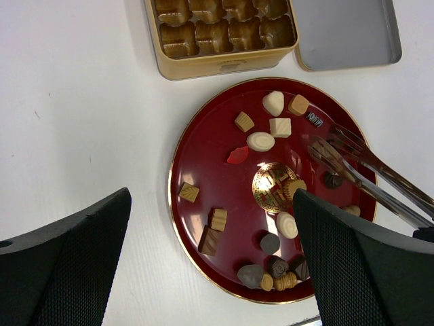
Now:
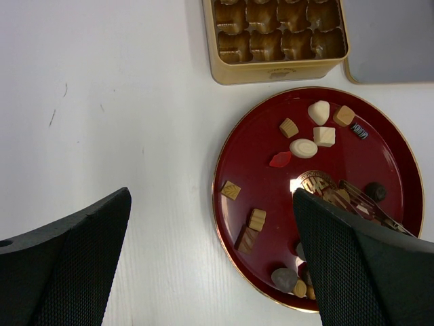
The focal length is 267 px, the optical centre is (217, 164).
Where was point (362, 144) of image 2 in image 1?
[317, 132]
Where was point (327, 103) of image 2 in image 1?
[281, 93]
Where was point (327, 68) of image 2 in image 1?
[278, 57]
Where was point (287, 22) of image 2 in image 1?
[234, 9]
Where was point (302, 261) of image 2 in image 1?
[266, 254]
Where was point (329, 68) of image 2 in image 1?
[280, 57]
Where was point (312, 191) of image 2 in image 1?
[273, 184]
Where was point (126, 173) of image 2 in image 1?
[73, 185]
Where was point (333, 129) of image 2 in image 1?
[288, 119]
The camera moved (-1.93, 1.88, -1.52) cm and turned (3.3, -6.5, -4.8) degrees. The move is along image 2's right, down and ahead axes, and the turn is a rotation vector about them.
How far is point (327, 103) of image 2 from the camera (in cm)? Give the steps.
Same point in image 1: (281, 93)
Lens distortion: small
Corrected for the turn = (281, 93) rotated by (-3.3, 6.5, 4.8) degrees = (318, 114)
Shift in y = 114 - 103 = 11 px
Pixels from centre = 114 - 164 = -50 px
Depth = (focal length * move down - pixels from centre * move ahead) / shift = (267 * 1.88 - (-50) * (-1.52)) / 11 = (501.96 - 76) / 11 = 425.96 / 11 = 38.7 cm
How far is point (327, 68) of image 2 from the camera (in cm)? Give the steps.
Same point in image 1: (278, 57)
Lens distortion: small
Corrected for the turn = (278, 57) rotated by (-3.3, 6.5, 4.8) degrees = (318, 78)
Shift in y = 78 - 68 = 10 px
Pixels from centre = 78 - 164 = -86 px
Depth = (focal length * move down - pixels from centre * move ahead) / shift = (267 * 1.88 - (-86) * (-1.52)) / 10 = (501.96 - 130.72) / 10 = 371.24 / 10 = 37.1 cm
